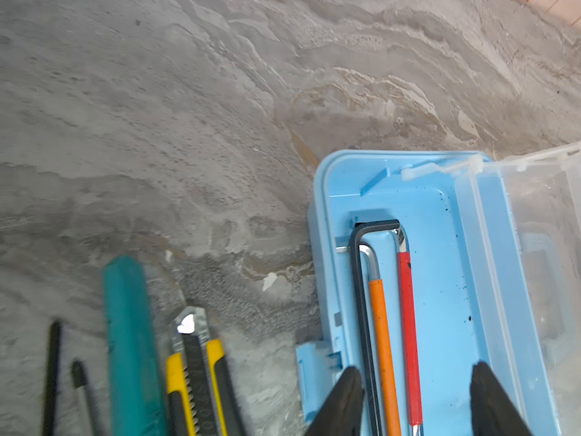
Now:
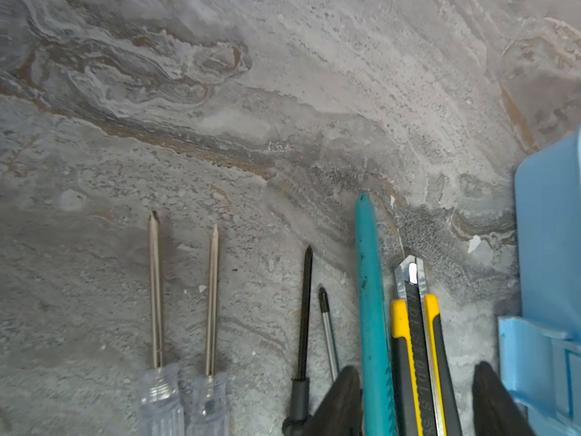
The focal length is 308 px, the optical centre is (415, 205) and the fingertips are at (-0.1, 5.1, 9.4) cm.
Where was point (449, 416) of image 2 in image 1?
out of view
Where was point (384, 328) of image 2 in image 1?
[147, 387]
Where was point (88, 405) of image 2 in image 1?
out of view
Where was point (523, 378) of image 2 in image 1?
[321, 397]
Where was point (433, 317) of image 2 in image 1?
[215, 362]
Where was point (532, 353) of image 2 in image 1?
[324, 373]
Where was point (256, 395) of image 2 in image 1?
out of view
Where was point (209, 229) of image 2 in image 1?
out of view
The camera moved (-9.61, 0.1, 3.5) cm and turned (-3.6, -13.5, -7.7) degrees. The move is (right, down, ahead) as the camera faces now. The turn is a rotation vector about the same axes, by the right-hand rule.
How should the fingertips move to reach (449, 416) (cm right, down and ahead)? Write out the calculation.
In image 1: out of view, so can't triangulate
Depth: about 18.0 cm
Right of the camera: about 2.0 cm
Down from the camera: about 11.5 cm
Offset = (right, down, depth) - fingertips = (2.0, 11.5, 18.0) - (-0.1, 5.1, 9.4) = (2.1, 6.4, 8.6) cm
Between the fingers? no
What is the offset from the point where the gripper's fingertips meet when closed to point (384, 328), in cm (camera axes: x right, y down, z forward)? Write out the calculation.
In image 1: (147, 387)
Lens distortion: small
Corrected for the turn = (147, 387) rotated by (3.6, 13.5, 7.7) degrees = (244, 311)
Disparity in x = 244 - 384 = -140 px
Pixels from centre = 244 - 415 = -171 px
Depth = (focal length * move right - pixels from centre * move ahead) / disparity = (308 * (-9.61) - (-171) * 3.5) / (-140) = (-2959.88 - (-598.5)) / (-140) = -2361.38 / (-140) = 16.9 cm
Right of the camera: about -1.7 cm
Down from the camera: about 6.2 cm
Offset = (right, down, depth) - fingertips = (-1.7, 6.2, 16.9) - (-0.1, 5.1, 9.4) = (-1.6, 1.1, 7.5) cm
Between the fingers? no
